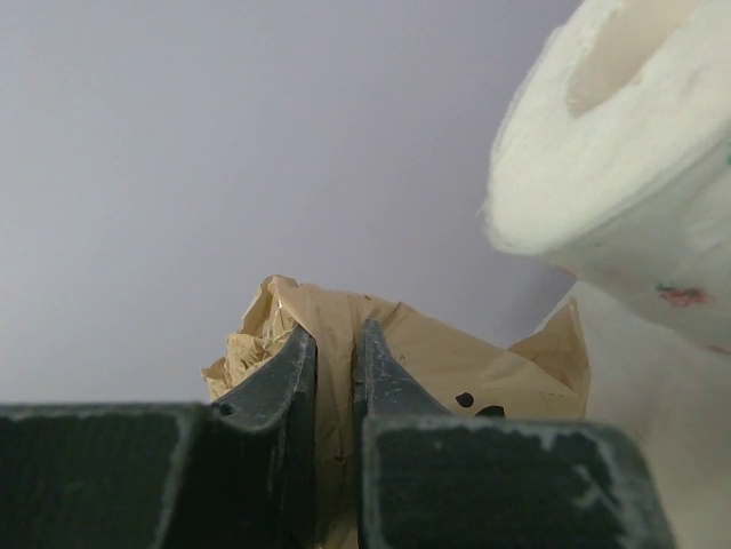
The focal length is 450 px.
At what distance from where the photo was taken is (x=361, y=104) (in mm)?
390

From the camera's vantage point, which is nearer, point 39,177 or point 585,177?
point 585,177

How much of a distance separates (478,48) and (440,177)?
111 mm

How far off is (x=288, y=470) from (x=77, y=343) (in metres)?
0.493

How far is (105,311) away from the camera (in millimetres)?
458

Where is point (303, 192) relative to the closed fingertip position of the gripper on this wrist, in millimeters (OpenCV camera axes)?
(-58, -98, 268)

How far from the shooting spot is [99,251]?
0.434 meters

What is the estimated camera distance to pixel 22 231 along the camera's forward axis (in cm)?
42.5

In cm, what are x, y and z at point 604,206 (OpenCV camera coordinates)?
(5.2, -1.5, 9.6)

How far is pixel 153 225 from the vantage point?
42.6 cm

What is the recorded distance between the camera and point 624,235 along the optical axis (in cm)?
9.8

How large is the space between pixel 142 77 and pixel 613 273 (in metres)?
0.404

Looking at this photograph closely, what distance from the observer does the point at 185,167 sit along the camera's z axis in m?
0.406

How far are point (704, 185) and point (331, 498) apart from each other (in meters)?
0.103

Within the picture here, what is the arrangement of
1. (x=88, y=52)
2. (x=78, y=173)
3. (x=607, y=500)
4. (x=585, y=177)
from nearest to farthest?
(x=607, y=500), (x=585, y=177), (x=88, y=52), (x=78, y=173)

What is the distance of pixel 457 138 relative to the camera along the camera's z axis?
1.318 feet

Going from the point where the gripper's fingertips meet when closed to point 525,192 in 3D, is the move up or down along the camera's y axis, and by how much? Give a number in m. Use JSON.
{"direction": "up", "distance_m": 0.043}

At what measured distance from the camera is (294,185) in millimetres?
415

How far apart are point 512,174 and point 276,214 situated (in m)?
0.316

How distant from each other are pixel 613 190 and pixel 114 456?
9.9 cm

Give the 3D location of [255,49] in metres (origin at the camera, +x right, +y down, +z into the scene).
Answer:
(-0.091, -0.191, 0.372)

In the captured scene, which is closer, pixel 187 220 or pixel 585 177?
pixel 585 177

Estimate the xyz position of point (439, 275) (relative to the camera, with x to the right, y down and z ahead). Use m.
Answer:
(0.075, -0.003, 0.448)

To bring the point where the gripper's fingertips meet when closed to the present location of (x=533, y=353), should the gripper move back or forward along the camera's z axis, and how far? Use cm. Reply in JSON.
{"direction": "forward", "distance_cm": 3.3}

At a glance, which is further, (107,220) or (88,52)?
(107,220)

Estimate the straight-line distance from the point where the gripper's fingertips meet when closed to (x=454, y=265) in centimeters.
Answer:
30.9

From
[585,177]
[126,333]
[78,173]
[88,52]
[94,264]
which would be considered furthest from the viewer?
[126,333]
